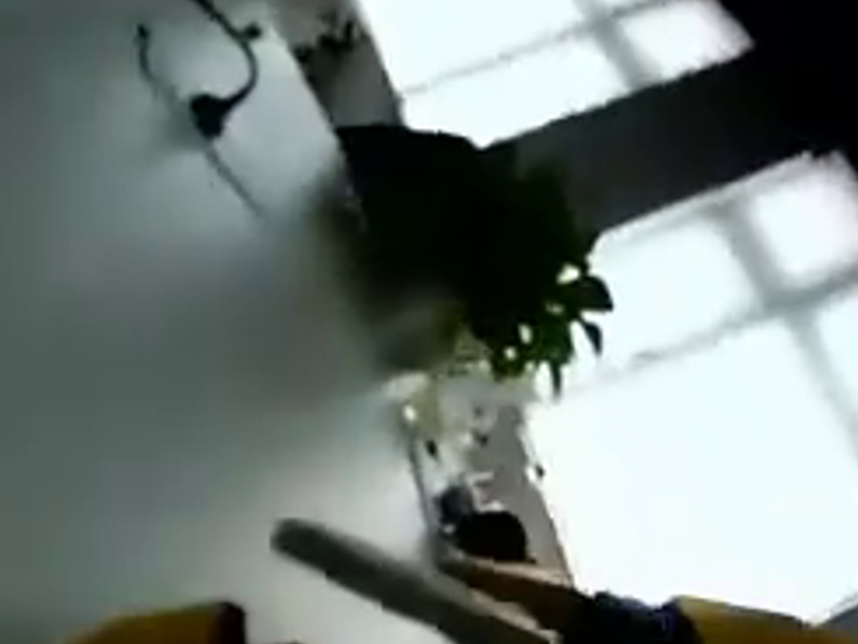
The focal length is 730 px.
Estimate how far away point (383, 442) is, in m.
0.782
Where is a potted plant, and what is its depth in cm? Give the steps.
Location: (474, 225)
Opposite edges: (419, 288), (549, 170)
Span in pixels = √((549 − 419)² + (288 − 170)²) = 176 px
Real span ≈ 26.9 cm
Distance = focal length × real span / span in pixels = 730 × 26.9 / 176 = 111.6 cm
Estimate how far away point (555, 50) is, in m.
3.614
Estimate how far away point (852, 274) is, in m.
2.857
